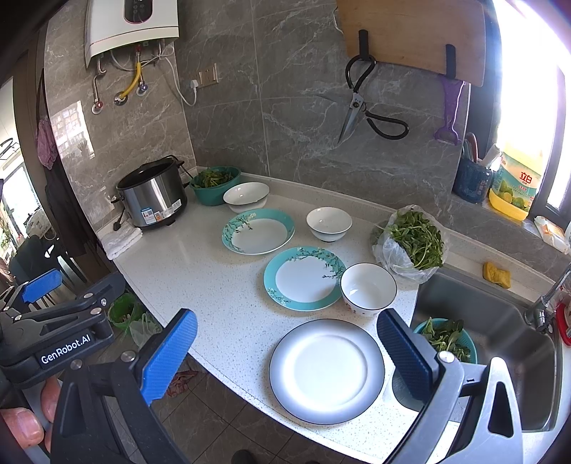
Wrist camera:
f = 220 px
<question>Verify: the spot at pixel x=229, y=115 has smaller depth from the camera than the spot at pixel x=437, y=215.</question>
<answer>nope</answer>
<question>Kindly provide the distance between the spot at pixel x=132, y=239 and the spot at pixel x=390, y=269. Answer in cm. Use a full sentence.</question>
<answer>The direct distance between the spot at pixel x=132, y=239 and the spot at pixel x=390, y=269 works out to 79.4 centimetres.</answer>
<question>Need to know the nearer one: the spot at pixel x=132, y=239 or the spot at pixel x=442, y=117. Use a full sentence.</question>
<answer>Out of the spot at pixel x=132, y=239 and the spot at pixel x=442, y=117, closest to the camera is the spot at pixel x=442, y=117.</answer>
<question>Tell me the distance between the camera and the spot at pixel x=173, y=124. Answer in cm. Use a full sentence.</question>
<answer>The spot at pixel x=173, y=124 appears at a camera distance of 75.8 centimetres.</answer>
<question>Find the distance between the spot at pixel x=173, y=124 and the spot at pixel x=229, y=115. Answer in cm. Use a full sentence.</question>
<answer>The vector from the spot at pixel x=173, y=124 to the spot at pixel x=229, y=115 has a length of 31.0 centimetres.</answer>
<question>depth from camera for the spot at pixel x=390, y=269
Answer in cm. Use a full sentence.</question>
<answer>The depth of the spot at pixel x=390, y=269 is 45.4 centimetres.</answer>
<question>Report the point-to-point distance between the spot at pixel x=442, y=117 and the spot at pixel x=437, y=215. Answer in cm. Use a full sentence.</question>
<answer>The 3D distance between the spot at pixel x=442, y=117 and the spot at pixel x=437, y=215 comes to 26.9 centimetres.</answer>
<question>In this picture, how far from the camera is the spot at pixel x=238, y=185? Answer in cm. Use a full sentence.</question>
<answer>Looking through the camera, the spot at pixel x=238, y=185 is about 74.0 centimetres away.</answer>
